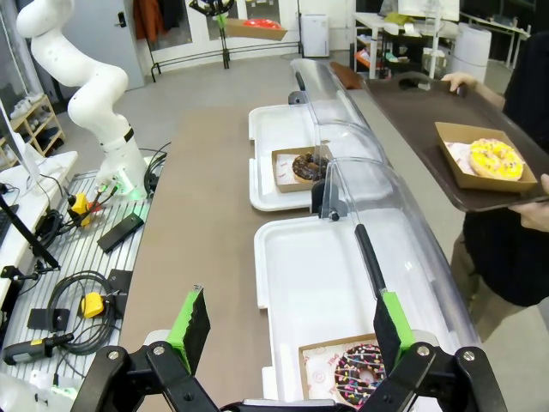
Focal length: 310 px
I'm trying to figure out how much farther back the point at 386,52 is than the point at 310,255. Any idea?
2.03 m.
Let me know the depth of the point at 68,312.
0.65 m.
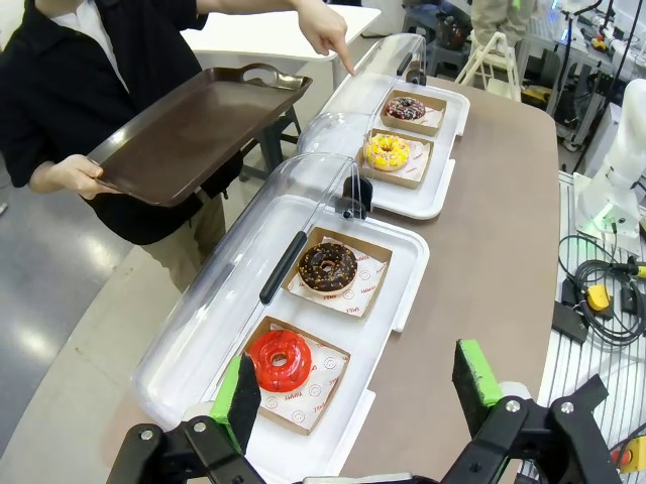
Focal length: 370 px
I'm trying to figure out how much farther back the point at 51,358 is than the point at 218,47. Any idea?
0.26 m.
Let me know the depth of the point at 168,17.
0.56 m.
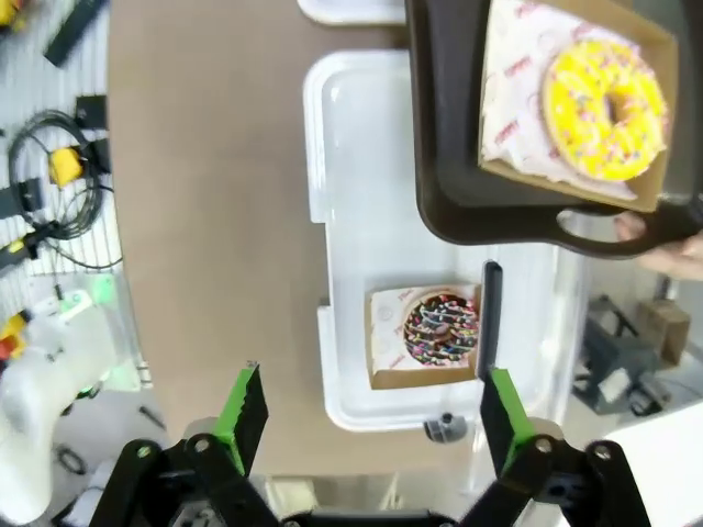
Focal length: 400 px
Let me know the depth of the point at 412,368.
0.50 m.
